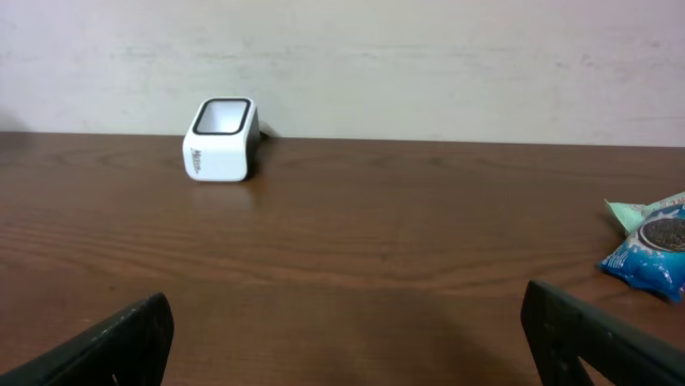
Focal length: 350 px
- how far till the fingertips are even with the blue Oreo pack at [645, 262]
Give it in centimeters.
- Looks like 18.6 centimeters.
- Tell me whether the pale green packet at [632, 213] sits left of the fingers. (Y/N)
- N.
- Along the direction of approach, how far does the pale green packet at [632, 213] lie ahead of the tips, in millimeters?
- Around 260 millimeters to go.
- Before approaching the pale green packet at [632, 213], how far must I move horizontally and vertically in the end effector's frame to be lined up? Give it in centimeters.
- Go 31.6 centimeters right and 10.6 centimeters down.
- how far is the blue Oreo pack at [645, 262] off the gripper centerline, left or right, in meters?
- Best guess: 0.275 meters right.
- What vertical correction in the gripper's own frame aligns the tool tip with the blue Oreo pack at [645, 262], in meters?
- You'd move 0.116 meters down.
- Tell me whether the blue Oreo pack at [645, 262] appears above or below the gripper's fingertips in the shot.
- In the shot, the blue Oreo pack at [645, 262] is above the gripper's fingertips.
